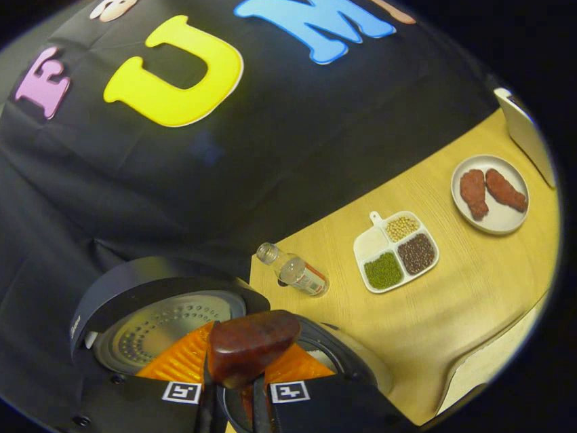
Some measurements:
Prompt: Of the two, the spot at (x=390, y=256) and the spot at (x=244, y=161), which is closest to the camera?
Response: The spot at (x=390, y=256)

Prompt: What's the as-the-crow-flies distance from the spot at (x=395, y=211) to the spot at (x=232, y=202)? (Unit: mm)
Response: 458 mm

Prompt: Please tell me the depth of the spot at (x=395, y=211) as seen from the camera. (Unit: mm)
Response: 487 mm

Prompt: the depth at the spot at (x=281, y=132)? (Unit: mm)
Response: 499 mm

